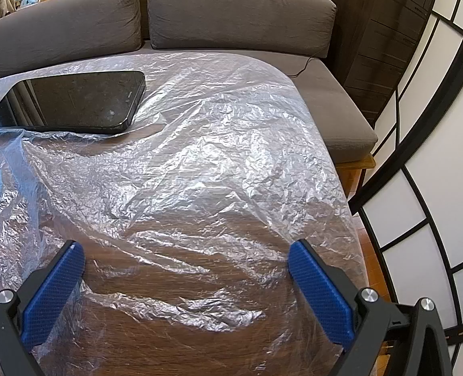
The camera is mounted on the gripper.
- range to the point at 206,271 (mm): 110
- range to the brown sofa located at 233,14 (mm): 918
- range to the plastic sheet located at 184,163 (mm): 140
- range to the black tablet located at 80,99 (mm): 154
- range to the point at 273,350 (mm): 94
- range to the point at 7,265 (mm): 87
